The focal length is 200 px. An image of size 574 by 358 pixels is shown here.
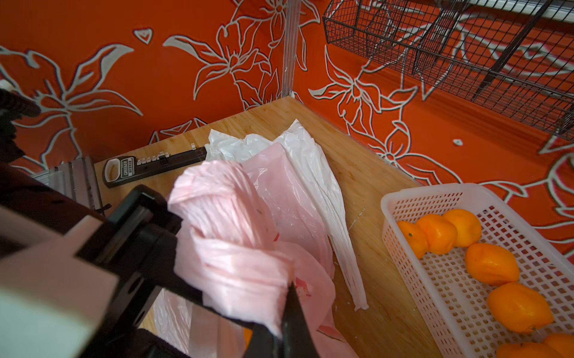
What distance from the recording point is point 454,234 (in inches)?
15.78

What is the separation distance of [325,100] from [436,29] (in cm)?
38.1

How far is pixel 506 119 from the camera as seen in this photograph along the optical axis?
423mm

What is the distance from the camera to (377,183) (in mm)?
575

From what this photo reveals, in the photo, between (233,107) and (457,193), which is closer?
(457,193)

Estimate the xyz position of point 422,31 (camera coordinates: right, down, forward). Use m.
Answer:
(0.326, -0.308, 0.461)

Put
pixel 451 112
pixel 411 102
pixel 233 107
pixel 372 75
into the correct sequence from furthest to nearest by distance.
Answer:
pixel 233 107, pixel 372 75, pixel 411 102, pixel 451 112

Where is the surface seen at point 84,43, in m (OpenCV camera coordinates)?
(-0.445, -0.277, 0.452)

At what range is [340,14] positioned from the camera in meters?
0.594

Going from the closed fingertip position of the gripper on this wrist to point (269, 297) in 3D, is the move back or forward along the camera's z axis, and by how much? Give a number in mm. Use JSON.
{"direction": "back", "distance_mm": 23}

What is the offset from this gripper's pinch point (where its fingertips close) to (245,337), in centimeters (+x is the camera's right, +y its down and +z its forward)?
(-3.6, 10.0, 10.3)

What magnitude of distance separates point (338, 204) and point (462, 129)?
1.143ft

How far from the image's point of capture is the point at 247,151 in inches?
23.17

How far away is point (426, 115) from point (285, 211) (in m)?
0.447

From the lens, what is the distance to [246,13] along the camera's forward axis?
638 mm

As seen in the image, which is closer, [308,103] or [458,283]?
[458,283]

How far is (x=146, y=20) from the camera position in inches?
19.61

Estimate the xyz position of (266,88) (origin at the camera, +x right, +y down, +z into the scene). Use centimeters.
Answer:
(-6.1, -34.3, 86.0)

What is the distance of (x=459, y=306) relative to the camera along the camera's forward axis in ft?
1.235

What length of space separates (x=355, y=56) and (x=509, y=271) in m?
0.597

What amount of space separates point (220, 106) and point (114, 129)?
13.15 inches

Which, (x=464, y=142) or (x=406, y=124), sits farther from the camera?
(x=406, y=124)

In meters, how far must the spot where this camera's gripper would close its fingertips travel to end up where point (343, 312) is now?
0.341

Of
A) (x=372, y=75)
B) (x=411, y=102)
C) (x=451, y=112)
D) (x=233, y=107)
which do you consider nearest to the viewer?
(x=451, y=112)

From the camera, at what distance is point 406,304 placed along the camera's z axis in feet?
1.233

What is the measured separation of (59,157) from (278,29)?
0.769 m

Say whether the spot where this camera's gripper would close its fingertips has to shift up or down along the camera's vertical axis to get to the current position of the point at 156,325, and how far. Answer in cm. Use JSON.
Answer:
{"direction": "down", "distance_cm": 18.0}
